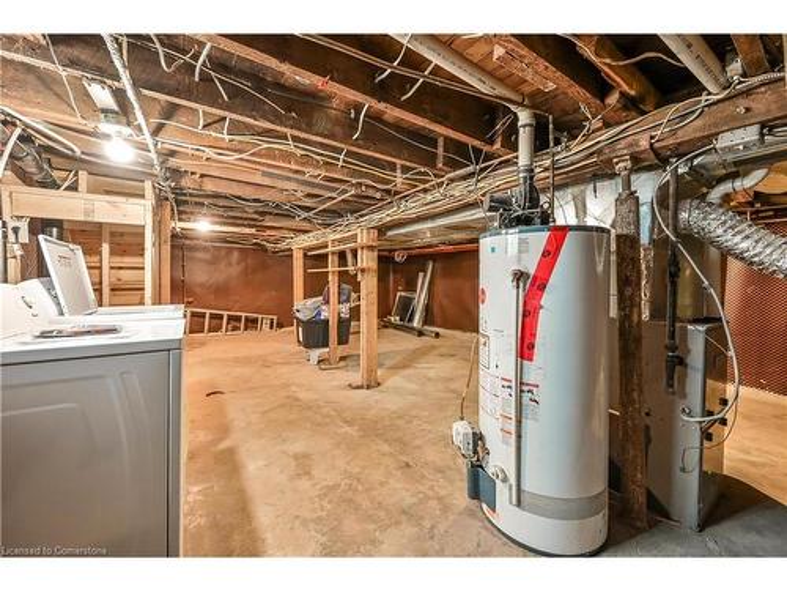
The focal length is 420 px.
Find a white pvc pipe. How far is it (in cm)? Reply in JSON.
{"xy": [458, 65], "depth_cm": 173.7}
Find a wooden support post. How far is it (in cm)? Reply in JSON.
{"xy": [631, 349], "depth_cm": 213.0}
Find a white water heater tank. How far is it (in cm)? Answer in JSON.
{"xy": [548, 380], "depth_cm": 189.2}
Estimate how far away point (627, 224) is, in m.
2.15
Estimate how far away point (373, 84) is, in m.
2.04
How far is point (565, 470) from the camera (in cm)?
190.1
